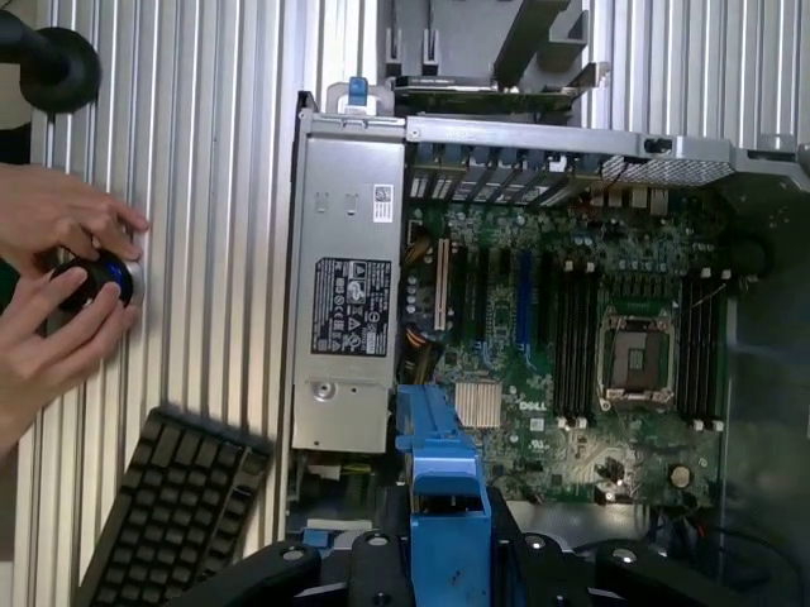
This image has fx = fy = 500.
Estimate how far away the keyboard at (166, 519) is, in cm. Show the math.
Real size ~ 12.3 cm
Endpoints: (115, 499), (239, 549)
Size in the image = sqrt((239 - 115)**2 + (549 - 499)**2) = 134 px
Depth = focal length * real size / size in the image = 500 * 12.3 / 134 = 45.9 cm
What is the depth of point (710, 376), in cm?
48.7
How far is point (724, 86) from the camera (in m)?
0.513
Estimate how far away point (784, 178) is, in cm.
36.4
